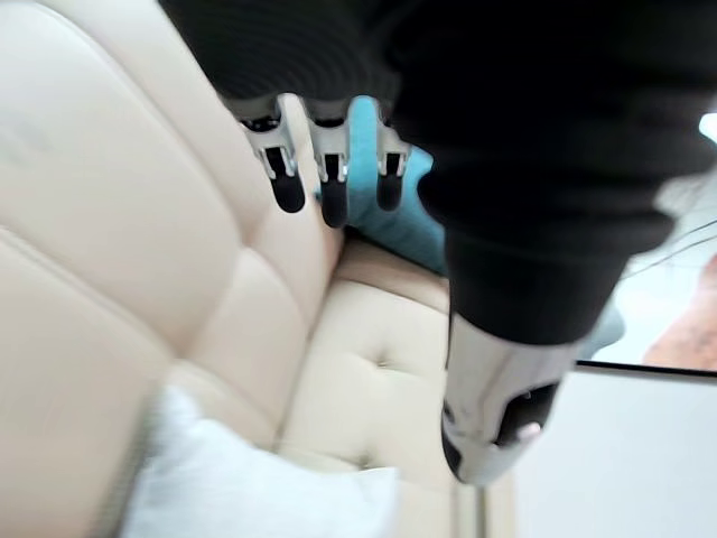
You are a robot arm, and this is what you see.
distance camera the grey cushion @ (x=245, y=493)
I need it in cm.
34.6cm

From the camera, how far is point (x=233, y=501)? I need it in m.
0.337m

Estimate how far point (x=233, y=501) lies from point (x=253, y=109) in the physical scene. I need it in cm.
37.6cm

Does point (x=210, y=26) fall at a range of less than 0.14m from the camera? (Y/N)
Y

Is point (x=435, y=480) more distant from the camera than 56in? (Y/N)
N

